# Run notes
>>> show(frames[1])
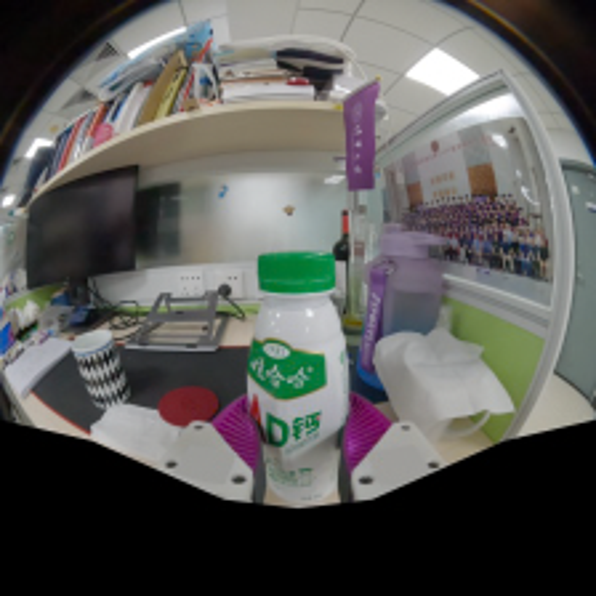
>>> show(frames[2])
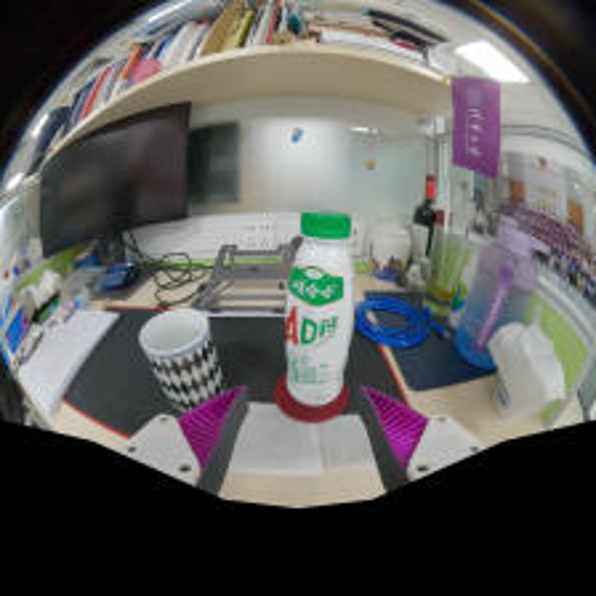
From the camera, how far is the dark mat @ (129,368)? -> 0.266m
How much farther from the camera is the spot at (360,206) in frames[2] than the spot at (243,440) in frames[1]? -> 0.501m
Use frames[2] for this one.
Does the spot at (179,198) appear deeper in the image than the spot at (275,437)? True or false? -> true
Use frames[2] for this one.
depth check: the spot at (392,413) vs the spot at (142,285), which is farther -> the spot at (142,285)
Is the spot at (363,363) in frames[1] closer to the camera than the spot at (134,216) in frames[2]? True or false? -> true
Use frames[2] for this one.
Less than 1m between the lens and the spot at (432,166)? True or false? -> true
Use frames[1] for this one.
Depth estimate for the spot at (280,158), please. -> 0.597m
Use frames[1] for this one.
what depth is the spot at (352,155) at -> 0.354m
